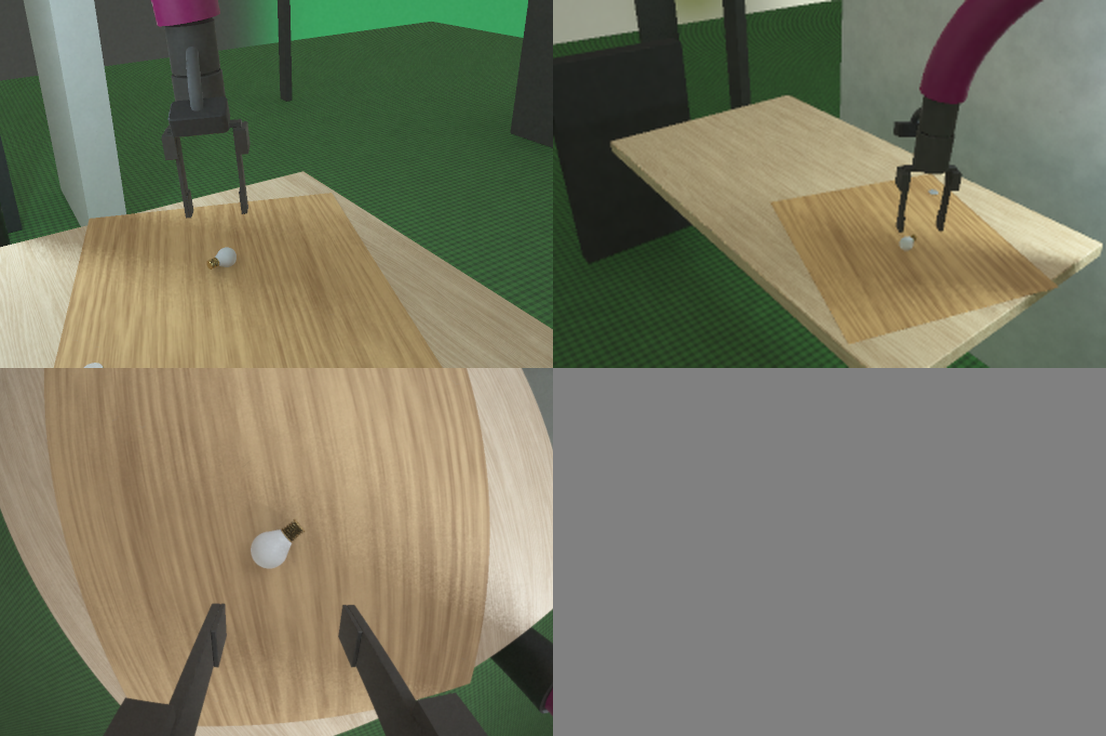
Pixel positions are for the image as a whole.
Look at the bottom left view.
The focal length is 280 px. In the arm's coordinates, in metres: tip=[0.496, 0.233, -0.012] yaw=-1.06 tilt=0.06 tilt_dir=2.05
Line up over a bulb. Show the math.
Bulb: pixel (275, 545)
Going straight down, the gripper lands at: (284, 583)
Gap right in the picture ≈ -0.007 m
Gap up in the picture ≈ 0.034 m
Picture right, in the arm's axes = (cos(yaw), sin(yaw)) = (cos(-1.06), sin(-1.06)) = (0.489, -0.872)
Picture up, in the arm's axes = (-sin(yaw), cos(yaw)) = (0.872, 0.489)
Move = gap right × picture right + gap up × picture up = -0.007 × (0.489, -0.872) + 0.034 × (0.872, 0.489) = (0.026, 0.023) m
Target = tip + move = (0.496, 0.233) + (0.026, 0.023) = (0.522, 0.256) m
Distance to move = √(0.026² + 0.023²) = 0.035 m
Lined up to begin with (within 0.02 m)? 0.035 ≥ 0.02, so no
